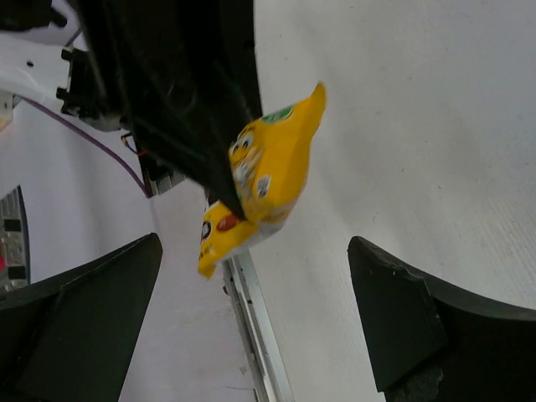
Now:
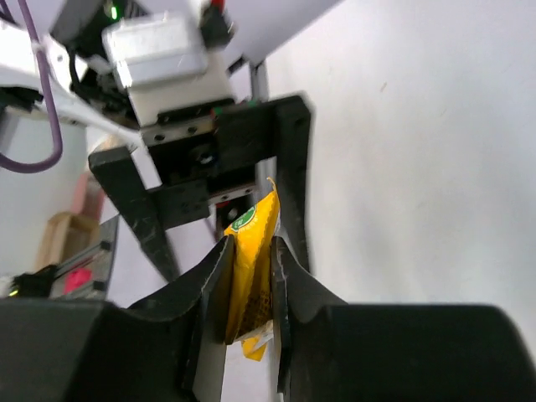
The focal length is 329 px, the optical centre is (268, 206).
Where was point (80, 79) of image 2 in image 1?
out of view
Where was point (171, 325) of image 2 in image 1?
on the gripper
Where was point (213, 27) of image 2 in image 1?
moved
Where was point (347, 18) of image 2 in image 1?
out of view
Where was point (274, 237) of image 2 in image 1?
moved
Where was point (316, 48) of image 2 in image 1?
out of view
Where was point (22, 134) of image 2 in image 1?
out of view
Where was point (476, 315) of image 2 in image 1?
on the gripper
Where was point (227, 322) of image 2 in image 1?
on the gripper
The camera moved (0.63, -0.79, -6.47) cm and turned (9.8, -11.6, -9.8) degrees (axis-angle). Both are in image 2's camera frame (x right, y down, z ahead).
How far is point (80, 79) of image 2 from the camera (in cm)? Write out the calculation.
Same point in image 1: out of view, so can't triangulate
Depth by eye ≈ 30.3 cm
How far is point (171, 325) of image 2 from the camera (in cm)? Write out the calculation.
Same point in image 1: it moves with the camera, so can't triangulate
Depth by eye ≈ 4.4 cm
